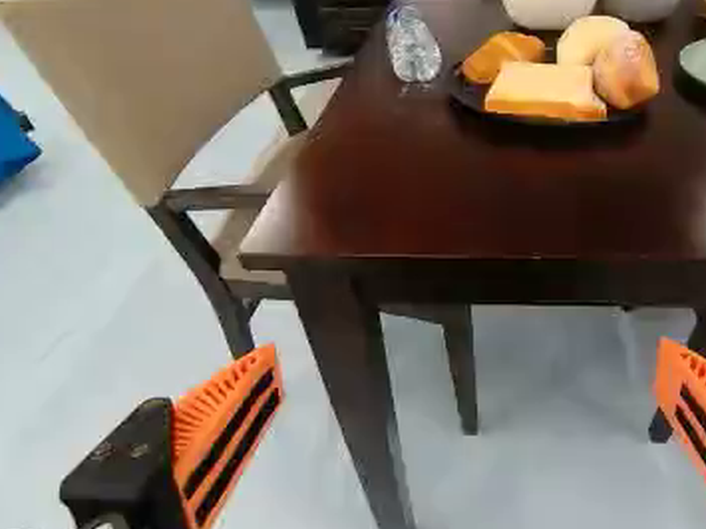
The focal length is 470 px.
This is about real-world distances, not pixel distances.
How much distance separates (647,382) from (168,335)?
47.60 inches

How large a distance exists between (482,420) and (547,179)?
725mm

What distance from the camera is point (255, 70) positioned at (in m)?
1.00

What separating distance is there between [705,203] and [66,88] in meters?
0.74

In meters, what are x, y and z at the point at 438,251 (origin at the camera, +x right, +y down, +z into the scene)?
(0.066, -0.010, 0.361)

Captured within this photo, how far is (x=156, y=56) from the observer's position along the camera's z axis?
77.4 centimetres

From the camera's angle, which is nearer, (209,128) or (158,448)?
(158,448)

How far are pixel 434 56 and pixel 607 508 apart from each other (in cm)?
84.0

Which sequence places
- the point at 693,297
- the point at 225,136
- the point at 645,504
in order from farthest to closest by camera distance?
1. the point at 225,136
2. the point at 645,504
3. the point at 693,297

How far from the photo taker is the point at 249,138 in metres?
2.17

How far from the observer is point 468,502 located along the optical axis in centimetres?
88.4

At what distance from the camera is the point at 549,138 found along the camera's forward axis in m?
0.46

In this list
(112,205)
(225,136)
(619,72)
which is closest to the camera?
(619,72)

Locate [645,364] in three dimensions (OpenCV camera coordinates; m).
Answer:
(0.673, 0.238, 0.989)

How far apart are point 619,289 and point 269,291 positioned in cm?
60.6

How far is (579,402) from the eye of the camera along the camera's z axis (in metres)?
0.96

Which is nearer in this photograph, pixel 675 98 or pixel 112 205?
pixel 675 98

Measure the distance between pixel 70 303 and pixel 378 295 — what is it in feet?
4.63

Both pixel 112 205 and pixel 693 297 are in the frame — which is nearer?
pixel 693 297

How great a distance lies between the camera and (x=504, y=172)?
42.3 centimetres

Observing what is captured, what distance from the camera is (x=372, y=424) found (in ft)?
1.83

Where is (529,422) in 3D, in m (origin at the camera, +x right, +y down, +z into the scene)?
(0.372, 0.336, 0.961)

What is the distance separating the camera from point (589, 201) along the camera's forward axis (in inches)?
14.69
